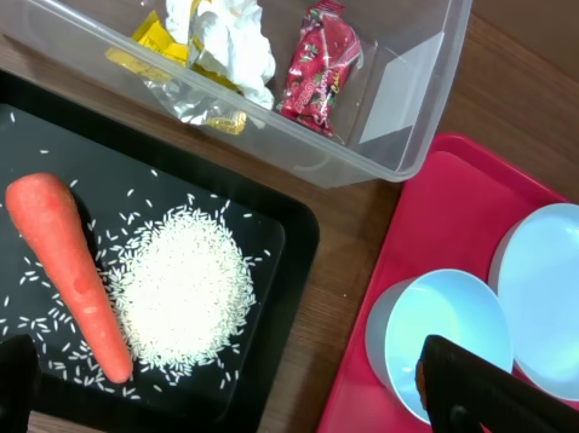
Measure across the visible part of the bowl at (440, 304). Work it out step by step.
Real size: about 11.8 cm
Edge pixels: (376, 376), (497, 299)
Size in the image = sqrt((497 - 376)^2 + (376 - 299)^2) = 143 px
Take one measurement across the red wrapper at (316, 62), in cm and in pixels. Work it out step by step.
Real size: about 4.8 cm
Edge pixels: (294, 55), (347, 73)
Size in the image = sqrt((347 - 294)^2 + (73 - 55)^2) = 56 px
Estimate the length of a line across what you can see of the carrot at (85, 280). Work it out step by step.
Real size: about 13.3 cm
Edge pixels: (23, 177), (127, 350)
Size in the image = sqrt((127 - 23)^2 + (350 - 177)^2) = 202 px
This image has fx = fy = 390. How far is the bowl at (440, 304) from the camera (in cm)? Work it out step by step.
Depth = focal length * real size / size in the image = 390 * 11.8 / 143 = 32.2 cm
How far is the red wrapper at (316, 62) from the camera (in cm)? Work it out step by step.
Depth = focal length * real size / size in the image = 390 * 4.8 / 56 = 33.4 cm
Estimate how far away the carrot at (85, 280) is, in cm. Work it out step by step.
Depth = focal length * real size / size in the image = 390 * 13.3 / 202 = 25.7 cm
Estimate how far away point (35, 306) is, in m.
0.270
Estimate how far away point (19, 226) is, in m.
0.248
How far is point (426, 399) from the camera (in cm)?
9.3
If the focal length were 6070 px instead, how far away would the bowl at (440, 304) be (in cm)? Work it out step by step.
Depth = focal length * real size / size in the image = 6070 * 11.8 / 143 = 500.9 cm
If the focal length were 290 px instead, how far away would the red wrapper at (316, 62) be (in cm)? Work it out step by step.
Depth = focal length * real size / size in the image = 290 * 4.8 / 56 = 24.9 cm
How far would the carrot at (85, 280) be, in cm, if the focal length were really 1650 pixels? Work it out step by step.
Depth = focal length * real size / size in the image = 1650 * 13.3 / 202 = 108.6 cm
